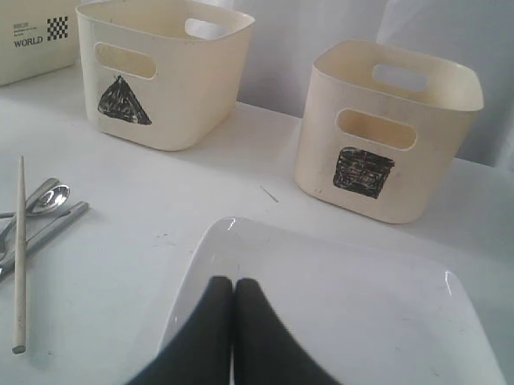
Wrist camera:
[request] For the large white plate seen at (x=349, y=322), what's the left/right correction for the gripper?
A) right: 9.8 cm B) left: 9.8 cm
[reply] A
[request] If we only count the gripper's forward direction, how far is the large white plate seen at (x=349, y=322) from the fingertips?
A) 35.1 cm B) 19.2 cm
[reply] B
